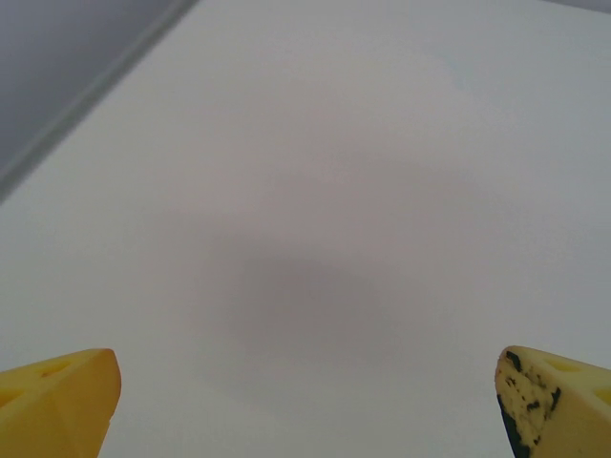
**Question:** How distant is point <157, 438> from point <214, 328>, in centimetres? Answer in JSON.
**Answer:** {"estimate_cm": 6}

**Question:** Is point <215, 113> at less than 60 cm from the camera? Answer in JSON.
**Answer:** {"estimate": true}

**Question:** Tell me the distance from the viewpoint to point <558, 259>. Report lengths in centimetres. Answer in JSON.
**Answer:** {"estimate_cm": 23}

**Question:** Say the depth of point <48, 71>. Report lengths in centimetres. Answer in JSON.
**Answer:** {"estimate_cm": 29}

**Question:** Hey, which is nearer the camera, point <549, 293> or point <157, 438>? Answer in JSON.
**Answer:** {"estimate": "point <157, 438>"}

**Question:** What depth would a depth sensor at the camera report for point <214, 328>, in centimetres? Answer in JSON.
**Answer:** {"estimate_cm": 21}

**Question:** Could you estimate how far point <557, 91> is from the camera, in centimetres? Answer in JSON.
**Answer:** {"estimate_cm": 30}

